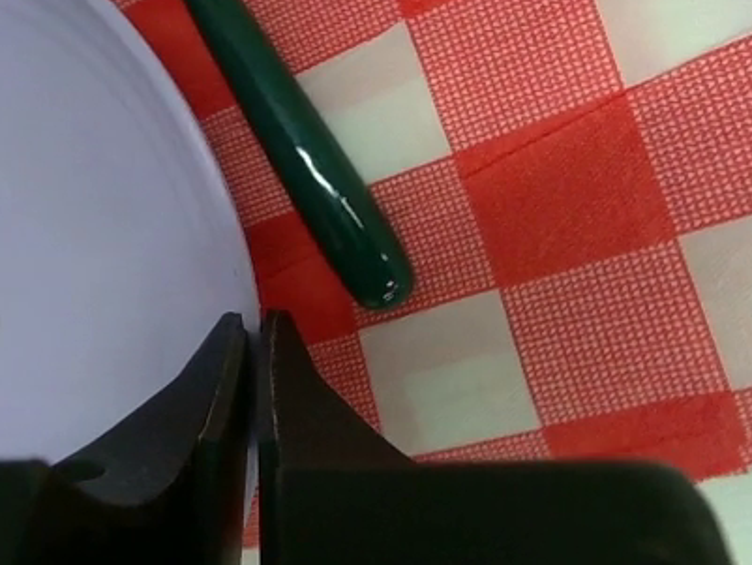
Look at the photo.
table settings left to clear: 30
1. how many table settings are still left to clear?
30 table settings
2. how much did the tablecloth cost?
i can't tell what it cost just from a photo.
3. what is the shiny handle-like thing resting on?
it's resting on the checkered cloth, next to the pale round dish.
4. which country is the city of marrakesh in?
marrakesh is in morocco.
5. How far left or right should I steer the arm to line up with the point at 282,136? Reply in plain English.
For the point at 282,136: 5mm to the right.
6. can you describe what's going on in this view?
a black gripper is reaching in from the bottom of the view, with its tips close to the rim of a pale, rounded dish. a shiny dark green handle lies nearby, and everything is over a red and white checkered cloth.
